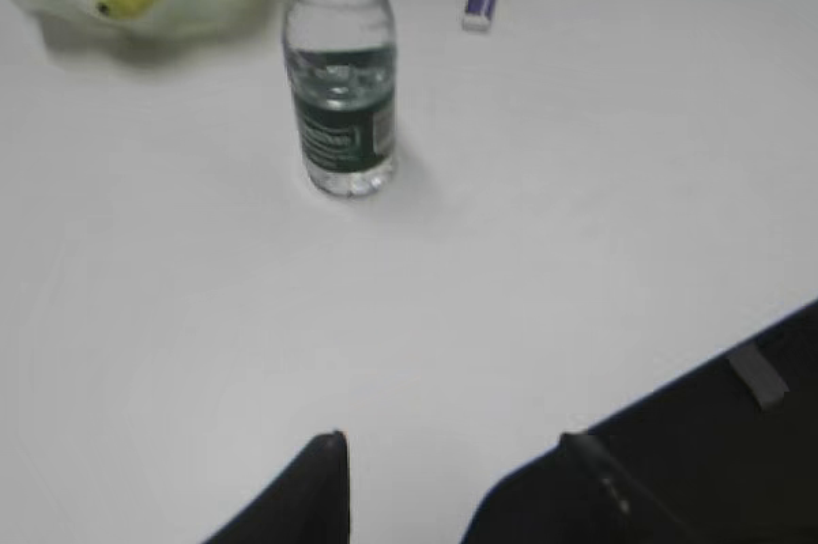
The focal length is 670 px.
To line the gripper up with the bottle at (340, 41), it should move 4.8 centimeters left and 7.7 centimeters up.
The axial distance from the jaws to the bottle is 23.0 centimeters.
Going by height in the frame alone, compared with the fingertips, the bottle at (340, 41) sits higher.
